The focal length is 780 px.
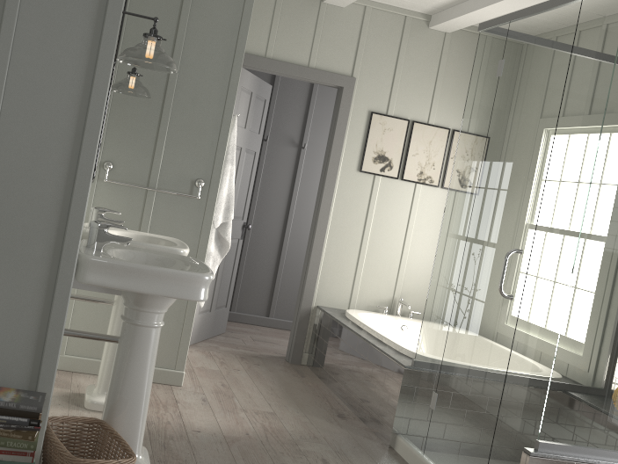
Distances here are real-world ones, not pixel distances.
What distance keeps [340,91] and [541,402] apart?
3.20m

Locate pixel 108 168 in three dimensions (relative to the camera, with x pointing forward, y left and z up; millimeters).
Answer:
(4368, 1148, 365)

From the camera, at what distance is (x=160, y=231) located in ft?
14.9

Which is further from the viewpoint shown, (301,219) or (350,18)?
(301,219)

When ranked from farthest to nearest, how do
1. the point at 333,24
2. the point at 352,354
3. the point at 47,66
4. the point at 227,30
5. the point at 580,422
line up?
the point at 333,24 > the point at 352,354 > the point at 227,30 > the point at 580,422 > the point at 47,66

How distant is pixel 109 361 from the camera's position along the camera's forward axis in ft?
12.9

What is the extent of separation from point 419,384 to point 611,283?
4.40 feet

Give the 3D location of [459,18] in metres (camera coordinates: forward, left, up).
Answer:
(5.49, -1.05, 1.50)

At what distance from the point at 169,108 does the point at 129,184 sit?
503 mm

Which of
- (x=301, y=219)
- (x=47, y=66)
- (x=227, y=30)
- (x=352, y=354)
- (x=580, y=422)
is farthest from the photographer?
(x=301, y=219)

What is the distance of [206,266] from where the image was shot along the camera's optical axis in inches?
129

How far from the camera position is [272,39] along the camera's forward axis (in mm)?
5621

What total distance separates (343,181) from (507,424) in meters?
2.81

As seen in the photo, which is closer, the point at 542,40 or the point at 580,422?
the point at 580,422

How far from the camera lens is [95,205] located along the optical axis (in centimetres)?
441

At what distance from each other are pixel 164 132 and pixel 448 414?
2186mm

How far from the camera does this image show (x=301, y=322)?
5.88m

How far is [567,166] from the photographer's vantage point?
10.8 ft

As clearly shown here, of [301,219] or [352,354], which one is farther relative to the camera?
[301,219]

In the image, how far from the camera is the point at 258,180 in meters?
7.02

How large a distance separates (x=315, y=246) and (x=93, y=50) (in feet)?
11.1

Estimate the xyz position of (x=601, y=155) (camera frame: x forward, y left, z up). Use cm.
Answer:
(313, -114, 30)

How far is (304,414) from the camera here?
4639 millimetres
